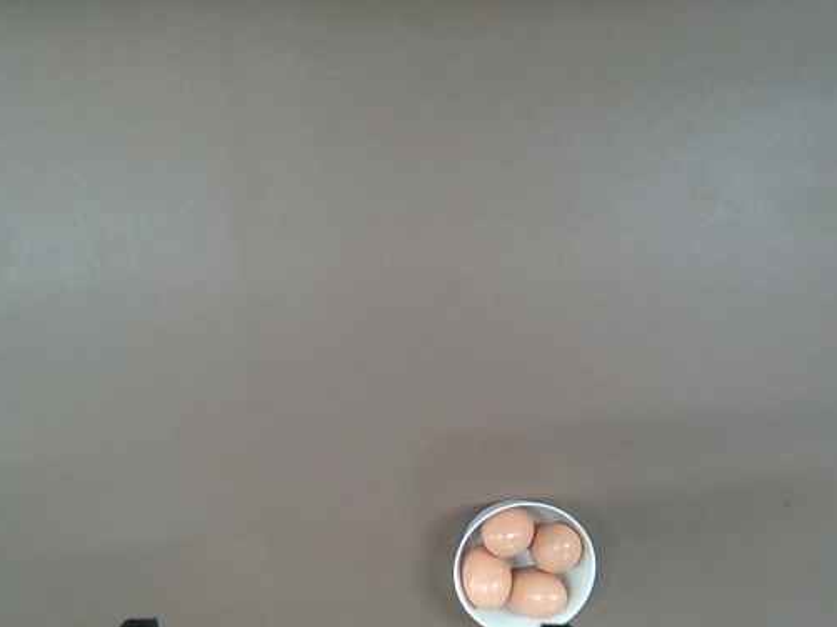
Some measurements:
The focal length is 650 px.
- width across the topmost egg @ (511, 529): 4.3cm.
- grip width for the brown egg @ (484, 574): 4.0cm.
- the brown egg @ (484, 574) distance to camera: 53.3cm.
